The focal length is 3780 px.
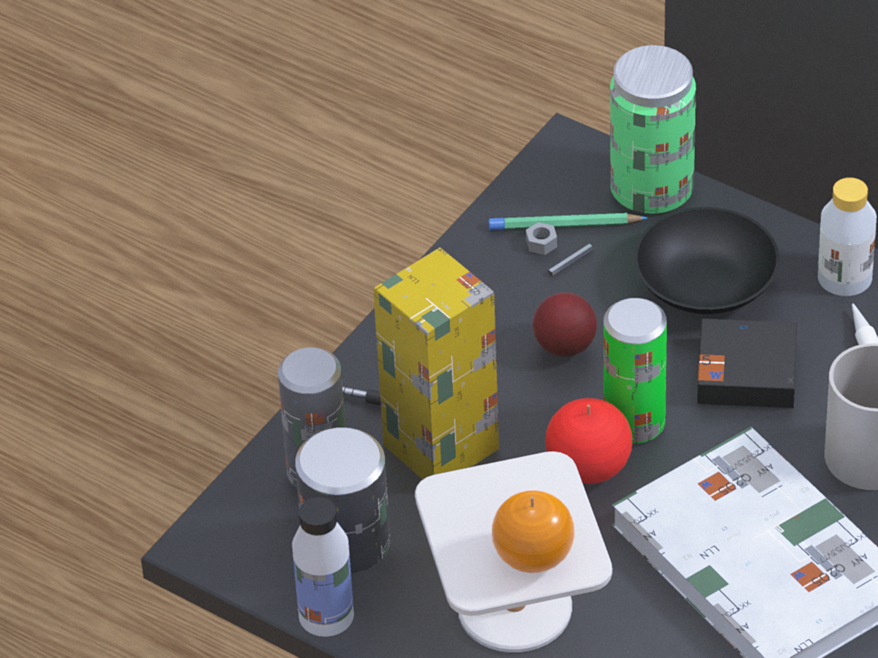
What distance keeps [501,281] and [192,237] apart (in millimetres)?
1262

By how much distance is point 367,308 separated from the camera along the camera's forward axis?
4525 mm

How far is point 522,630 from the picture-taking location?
3.118m

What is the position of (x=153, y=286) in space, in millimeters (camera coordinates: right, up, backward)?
(-345, 51, -4562)

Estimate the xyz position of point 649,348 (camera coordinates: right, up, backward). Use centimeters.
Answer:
(17.7, -1.6, -318.0)

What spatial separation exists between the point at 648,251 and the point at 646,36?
148.0 cm

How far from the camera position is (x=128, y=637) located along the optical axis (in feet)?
13.727

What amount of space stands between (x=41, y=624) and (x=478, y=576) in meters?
1.264

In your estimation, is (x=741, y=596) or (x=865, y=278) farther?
(x=865, y=278)

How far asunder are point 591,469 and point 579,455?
16mm

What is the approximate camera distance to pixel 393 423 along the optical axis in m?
3.238

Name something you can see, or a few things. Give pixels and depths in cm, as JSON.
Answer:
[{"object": "ball", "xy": [565, 324], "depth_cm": 330.2}, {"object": "bottle", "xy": [847, 240], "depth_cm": 333.3}]

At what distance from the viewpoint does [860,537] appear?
10.337 ft

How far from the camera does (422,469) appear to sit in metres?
3.237

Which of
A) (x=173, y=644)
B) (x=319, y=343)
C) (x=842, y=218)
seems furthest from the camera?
(x=319, y=343)

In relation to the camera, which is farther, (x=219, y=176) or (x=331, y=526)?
(x=219, y=176)

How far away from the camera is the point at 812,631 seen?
121.37 inches

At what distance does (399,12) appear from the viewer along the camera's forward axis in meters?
4.894
